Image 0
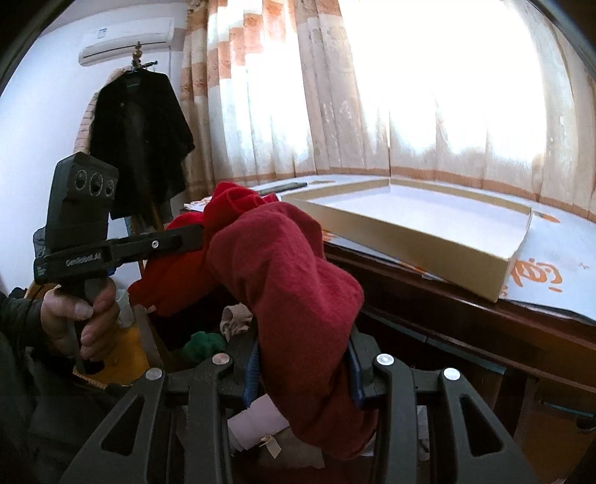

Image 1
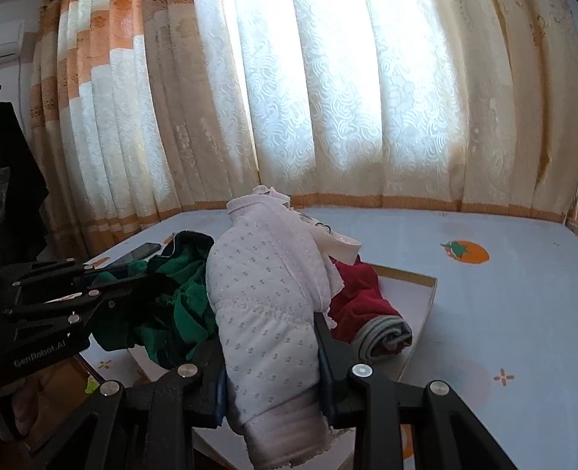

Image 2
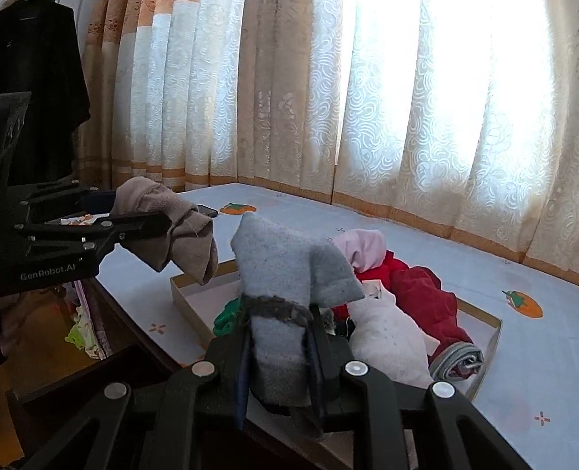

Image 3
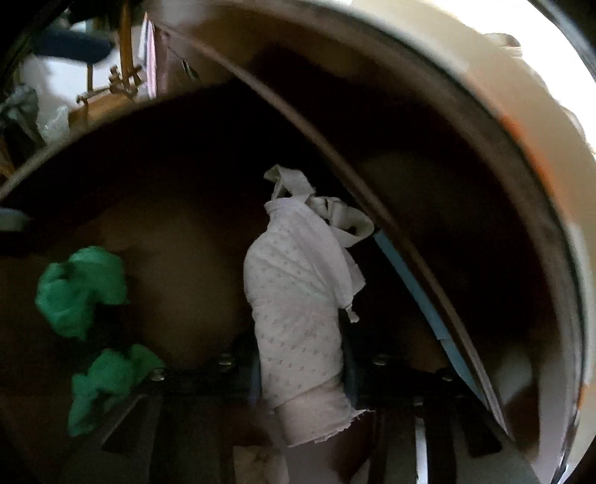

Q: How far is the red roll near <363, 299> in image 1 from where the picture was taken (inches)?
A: 8.6 inches from the camera.
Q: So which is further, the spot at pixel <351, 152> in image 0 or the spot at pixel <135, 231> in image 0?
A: Farther: the spot at pixel <135, 231> in image 0
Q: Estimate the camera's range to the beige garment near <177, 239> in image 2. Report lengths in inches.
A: The beige garment near <177, 239> in image 2 sits about 7.8 inches away.
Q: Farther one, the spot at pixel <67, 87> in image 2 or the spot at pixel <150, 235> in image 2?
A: Looks like the spot at pixel <67, 87> in image 2.
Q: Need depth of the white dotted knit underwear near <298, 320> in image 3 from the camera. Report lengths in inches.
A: 3.6 inches.
